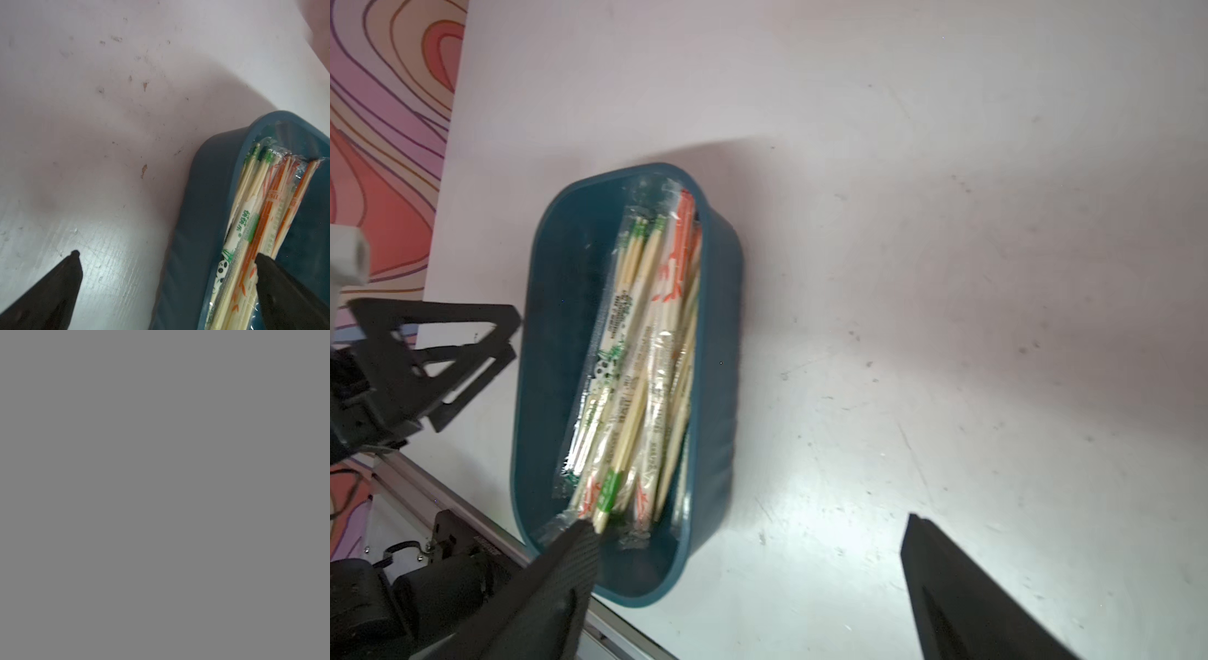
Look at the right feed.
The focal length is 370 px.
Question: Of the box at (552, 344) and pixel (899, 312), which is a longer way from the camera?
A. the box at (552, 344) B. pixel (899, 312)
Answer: A

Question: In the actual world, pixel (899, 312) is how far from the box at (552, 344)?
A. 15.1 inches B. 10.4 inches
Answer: B

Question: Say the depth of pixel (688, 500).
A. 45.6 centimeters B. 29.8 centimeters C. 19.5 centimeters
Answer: C

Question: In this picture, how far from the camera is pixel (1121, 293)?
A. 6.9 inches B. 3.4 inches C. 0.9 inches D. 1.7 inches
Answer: A

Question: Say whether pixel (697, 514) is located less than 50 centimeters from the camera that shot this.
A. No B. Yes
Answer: B

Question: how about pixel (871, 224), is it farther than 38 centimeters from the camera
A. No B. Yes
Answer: A

